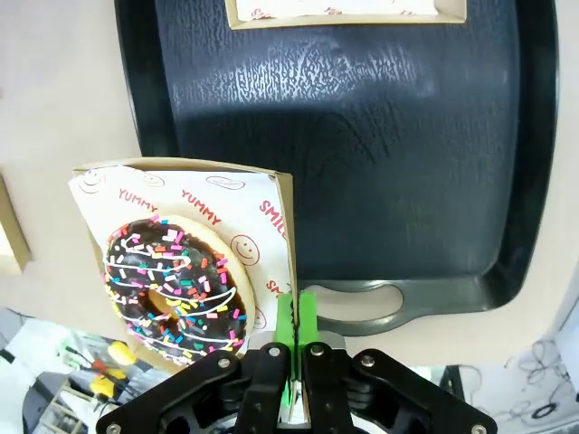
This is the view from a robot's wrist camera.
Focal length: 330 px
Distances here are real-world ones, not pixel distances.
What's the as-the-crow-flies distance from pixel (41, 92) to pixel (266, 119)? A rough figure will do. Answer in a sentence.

In the real scene, pixel (41, 92) and pixel (266, 119) are separated by 9 inches, point to point.

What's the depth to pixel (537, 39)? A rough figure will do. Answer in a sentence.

The distance between the lens and pixel (537, 39) is 6 inches.

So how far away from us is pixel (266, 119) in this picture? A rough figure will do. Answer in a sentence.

The camera is separated from pixel (266, 119) by 8 inches.

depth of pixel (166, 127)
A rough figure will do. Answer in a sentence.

The distance between the lens and pixel (166, 127) is 9 inches.

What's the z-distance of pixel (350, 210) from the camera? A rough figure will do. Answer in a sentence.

The distance from the camera to pixel (350, 210) is 9 inches.

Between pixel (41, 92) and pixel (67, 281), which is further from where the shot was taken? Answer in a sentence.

Ranking pixel (67, 281) and pixel (41, 92) by depth, the farther comes out as pixel (67, 281).

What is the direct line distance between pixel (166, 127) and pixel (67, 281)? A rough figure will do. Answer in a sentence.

Measured point to point, pixel (166, 127) and pixel (67, 281) are 11 inches apart.

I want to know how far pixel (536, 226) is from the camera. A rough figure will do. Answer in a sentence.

From the viewpoint of this photo, pixel (536, 226) is 8 inches away.

